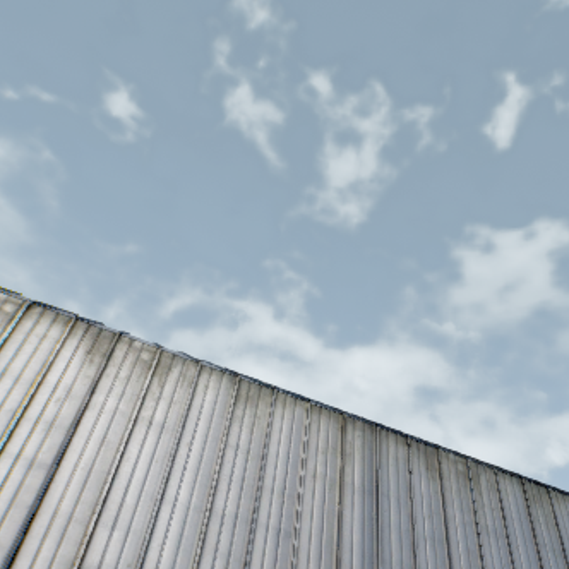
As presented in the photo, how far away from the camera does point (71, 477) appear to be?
1530 centimetres

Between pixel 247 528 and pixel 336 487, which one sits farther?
pixel 336 487

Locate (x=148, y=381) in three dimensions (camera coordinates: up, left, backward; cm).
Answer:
(-321, 434, -1820)

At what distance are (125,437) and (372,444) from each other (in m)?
8.97

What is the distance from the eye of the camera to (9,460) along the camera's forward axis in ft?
49.2

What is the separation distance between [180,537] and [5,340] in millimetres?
7892

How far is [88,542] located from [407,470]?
36.9ft

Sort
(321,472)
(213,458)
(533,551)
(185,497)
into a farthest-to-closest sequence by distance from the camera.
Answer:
(533,551), (321,472), (213,458), (185,497)

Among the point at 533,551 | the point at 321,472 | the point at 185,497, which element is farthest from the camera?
the point at 533,551

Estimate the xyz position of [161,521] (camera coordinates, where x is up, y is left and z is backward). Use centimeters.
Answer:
(-664, 334, -1539)

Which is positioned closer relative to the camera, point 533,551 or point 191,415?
point 191,415

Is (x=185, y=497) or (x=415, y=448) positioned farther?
(x=415, y=448)

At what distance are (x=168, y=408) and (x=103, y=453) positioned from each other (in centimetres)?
248

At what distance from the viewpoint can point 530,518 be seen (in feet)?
68.7

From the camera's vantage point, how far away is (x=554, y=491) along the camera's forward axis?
22.7m

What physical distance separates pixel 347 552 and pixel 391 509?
256cm

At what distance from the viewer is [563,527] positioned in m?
21.4

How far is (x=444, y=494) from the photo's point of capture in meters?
19.9

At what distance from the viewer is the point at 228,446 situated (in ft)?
58.6

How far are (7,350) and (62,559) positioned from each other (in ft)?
21.1

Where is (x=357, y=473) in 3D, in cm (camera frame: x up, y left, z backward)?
(-680, -263, -1912)

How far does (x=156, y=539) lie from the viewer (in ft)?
49.3

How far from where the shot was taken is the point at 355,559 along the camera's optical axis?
16846 mm
